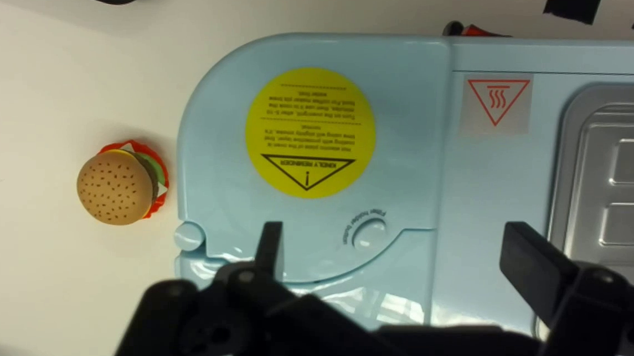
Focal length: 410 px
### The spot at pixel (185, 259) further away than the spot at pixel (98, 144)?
No

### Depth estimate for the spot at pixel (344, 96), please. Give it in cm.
The depth is 20.0 centimeters.

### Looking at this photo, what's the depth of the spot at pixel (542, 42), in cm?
It's roughly 20.5 centimeters from the lens.

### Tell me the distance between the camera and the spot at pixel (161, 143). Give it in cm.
Looks like 41.1 centimeters.

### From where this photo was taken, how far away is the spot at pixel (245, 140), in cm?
It's roughly 20.4 centimeters from the lens.

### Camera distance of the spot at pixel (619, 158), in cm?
I'd say 21.9 centimeters.

